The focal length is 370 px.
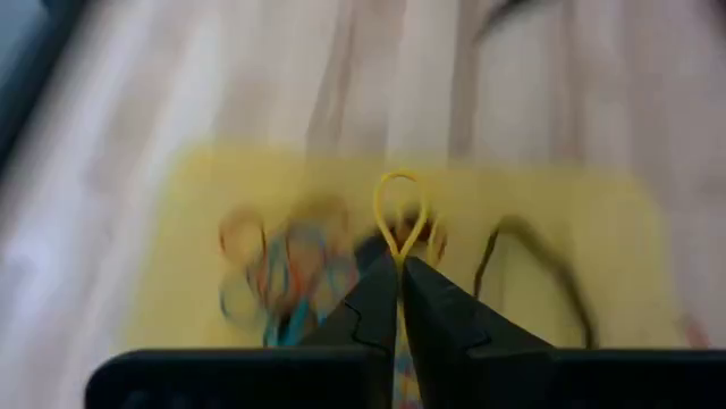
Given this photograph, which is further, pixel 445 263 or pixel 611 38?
pixel 611 38

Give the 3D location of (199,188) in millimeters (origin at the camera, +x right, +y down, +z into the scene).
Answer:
(-121, -14, 265)

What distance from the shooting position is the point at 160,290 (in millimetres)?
241

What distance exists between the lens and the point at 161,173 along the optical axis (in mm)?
269

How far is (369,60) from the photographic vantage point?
0.30 meters

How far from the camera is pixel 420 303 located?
0.08 metres

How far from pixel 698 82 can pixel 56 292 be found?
49.2 cm

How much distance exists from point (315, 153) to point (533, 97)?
174 mm

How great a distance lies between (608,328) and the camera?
0.741ft

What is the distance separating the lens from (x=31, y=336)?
233 mm

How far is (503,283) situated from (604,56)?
8.20 inches

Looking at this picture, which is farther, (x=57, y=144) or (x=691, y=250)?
(x=57, y=144)

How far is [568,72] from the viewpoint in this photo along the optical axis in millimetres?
290

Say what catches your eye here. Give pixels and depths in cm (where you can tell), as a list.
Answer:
- bin (590, 227): 24.7 cm
- yellow rubber band (399, 216)

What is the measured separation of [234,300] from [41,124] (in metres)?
0.22

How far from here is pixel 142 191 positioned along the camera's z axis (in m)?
0.27

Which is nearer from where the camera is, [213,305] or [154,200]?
[213,305]

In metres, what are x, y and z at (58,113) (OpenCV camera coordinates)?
(-0.244, -0.075, 0.288)
